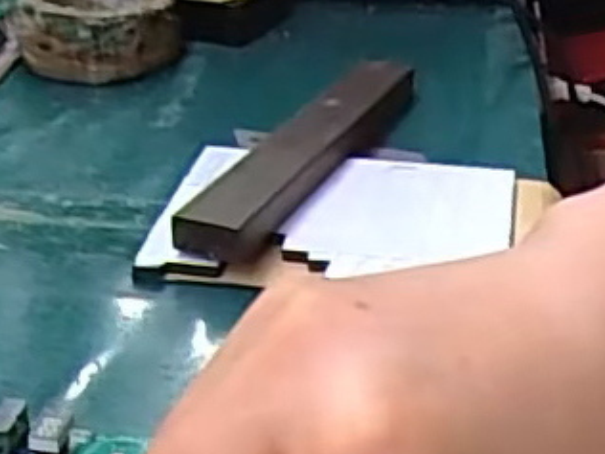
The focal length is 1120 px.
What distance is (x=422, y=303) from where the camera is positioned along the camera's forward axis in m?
0.199

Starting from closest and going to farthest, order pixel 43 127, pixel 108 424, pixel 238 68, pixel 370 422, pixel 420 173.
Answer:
pixel 370 422, pixel 108 424, pixel 420 173, pixel 43 127, pixel 238 68

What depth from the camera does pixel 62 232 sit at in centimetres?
46.1

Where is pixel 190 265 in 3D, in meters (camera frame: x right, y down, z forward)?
(-0.043, 0.015, 0.429)

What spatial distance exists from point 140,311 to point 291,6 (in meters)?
0.336

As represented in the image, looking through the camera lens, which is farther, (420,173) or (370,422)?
(420,173)

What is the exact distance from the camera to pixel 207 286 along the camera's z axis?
42.7cm

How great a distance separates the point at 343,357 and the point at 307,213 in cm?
27.2

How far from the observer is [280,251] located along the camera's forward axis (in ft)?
1.460

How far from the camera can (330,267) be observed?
433 mm

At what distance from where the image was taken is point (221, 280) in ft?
1.407

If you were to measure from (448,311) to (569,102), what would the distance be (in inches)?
24.99

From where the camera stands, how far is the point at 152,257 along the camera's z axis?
1.419ft

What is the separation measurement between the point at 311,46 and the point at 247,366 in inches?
20.35

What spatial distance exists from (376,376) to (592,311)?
56 mm

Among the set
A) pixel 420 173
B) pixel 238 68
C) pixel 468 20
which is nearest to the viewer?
pixel 420 173

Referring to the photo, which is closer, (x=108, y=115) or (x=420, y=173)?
(x=420, y=173)

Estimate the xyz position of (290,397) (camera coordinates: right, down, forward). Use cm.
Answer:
(-0.2, 2.8, 18.3)

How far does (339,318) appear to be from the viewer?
0.189m

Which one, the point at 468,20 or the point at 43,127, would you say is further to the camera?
the point at 468,20

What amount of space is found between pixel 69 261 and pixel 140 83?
6.94 inches

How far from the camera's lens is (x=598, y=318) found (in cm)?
21.3

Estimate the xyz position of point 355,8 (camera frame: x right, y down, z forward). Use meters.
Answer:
(0.033, -0.136, 0.705)
